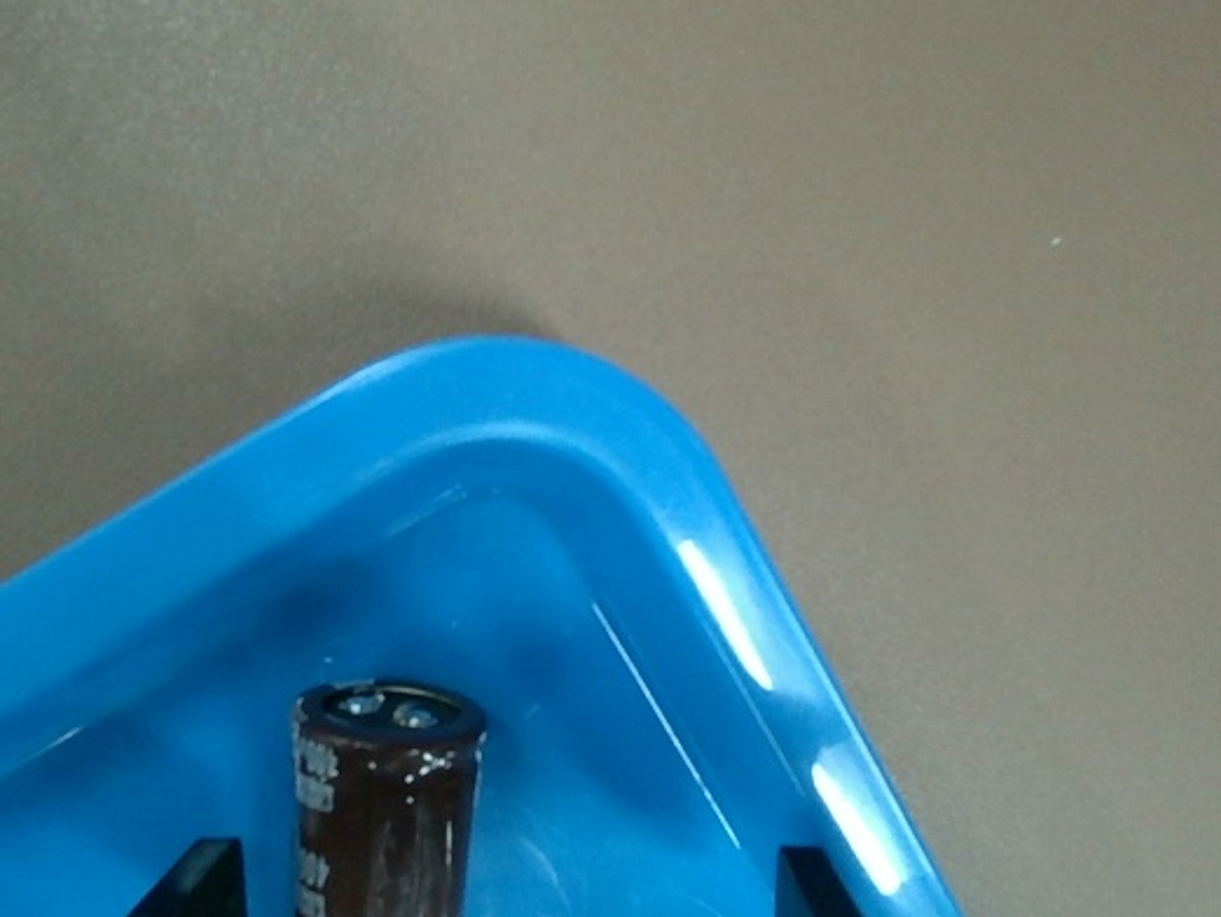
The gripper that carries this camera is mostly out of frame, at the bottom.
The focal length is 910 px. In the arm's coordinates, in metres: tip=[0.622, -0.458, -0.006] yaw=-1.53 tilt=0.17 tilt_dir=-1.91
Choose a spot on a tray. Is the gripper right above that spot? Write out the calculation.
Tray: pixel (485, 518)
Where the gripper would land: (511, 893)
Error right in the image ≈ -0.002 m
Error up in the image ≈ 0.069 m
Image right, in the arm's axes = (cos(yaw), sin(yaw)) = (cos(-1.53), sin(-1.53)) = (0.041, -0.999)
Image up, in the arm's axes = (-sin(yaw), cos(yaw)) = (0.999, 0.041)
Move = error right × image right + error up × image up = -0.002 × (0.041, -0.999) + 0.069 × (0.999, 0.041) = (0.069, 0.005) m
Target = tip + move = (0.622, -0.458) + (0.069, 0.005) = (0.691, -0.453) m
Length of the move = √(0.069² + 0.005²) = 0.069 m
Lined up (within 0.02 m)? 0.069 ≥ 0.02, so no
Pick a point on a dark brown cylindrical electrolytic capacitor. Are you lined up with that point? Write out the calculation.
Dark brown cylindrical electrolytic capacitor: pixel (387, 749)
Where the gripper would land: (511, 893)
Error right in the image ≈ -0.018 m
Error up in the image ≈ 0.041 m
Image right, in the arm's axes = (cos(yaw), sin(yaw)) = (cos(-1.53), sin(-1.53)) = (0.041, -0.999)
Image up, in the arm's axes = (-sin(yaw), cos(yaw)) = (0.999, 0.041)
Move = error right × image right + error up × image up = -0.018 × (0.041, -0.999) + 0.041 × (0.999, 0.041) = (0.040, 0.020) m
Target = tip + move = (0.622, -0.458) + (0.040, 0.020) = (0.662, -0.438) m
Length of the move = √(0.040² + 0.020²) = 0.045 m
Lined up (within 0.02 m)? 0.045 ≥ 0.02, so no
